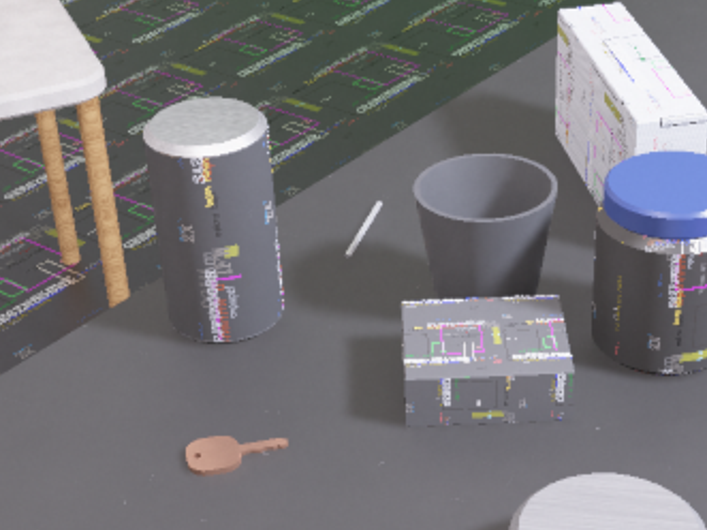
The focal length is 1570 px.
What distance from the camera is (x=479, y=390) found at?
78.8 cm

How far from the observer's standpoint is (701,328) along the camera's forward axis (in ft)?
2.648

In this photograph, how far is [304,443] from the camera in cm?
79.3

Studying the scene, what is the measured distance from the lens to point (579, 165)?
101.9cm

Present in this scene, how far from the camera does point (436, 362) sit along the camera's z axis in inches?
31.32

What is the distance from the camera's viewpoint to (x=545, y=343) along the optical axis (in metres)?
0.805

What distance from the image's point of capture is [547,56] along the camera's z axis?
1184 mm

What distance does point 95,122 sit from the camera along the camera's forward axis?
1.926 metres
